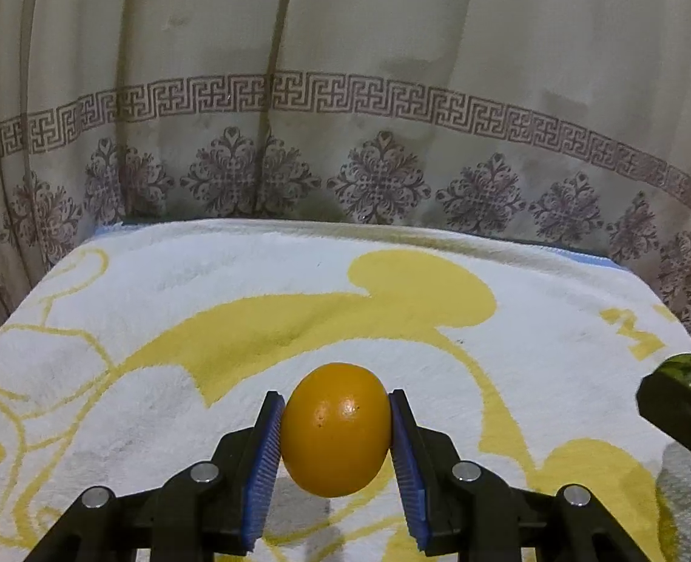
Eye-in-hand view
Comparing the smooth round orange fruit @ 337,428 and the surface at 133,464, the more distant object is the surface at 133,464.
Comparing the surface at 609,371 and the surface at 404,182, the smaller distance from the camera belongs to the surface at 609,371.
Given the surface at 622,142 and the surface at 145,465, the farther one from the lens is the surface at 622,142.
